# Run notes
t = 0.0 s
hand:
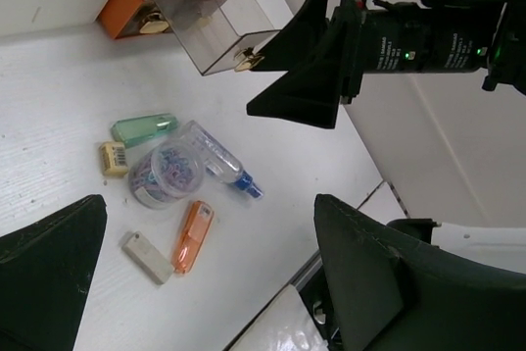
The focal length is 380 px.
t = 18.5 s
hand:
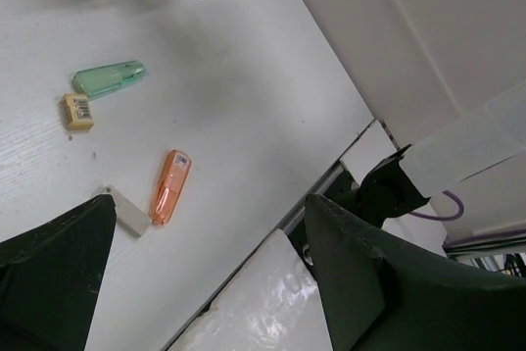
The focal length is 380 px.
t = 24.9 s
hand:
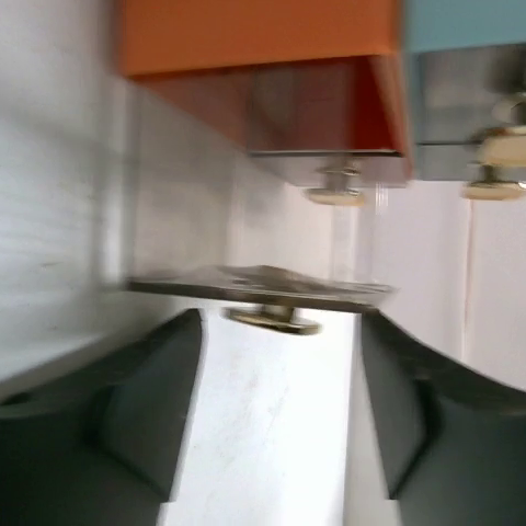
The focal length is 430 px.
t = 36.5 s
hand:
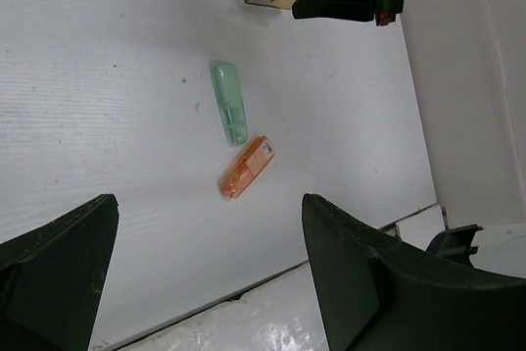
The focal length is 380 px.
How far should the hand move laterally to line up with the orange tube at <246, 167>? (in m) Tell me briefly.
Close to 0.031 m right.
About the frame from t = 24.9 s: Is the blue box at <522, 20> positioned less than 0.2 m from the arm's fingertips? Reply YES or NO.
YES
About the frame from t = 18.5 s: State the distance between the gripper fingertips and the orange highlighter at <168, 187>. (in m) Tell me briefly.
Around 0.249 m, I'd say.
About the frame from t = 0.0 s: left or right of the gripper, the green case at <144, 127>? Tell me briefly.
Looks like left.
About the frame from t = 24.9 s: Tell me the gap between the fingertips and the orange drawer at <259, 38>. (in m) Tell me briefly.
0.086 m, roughly.
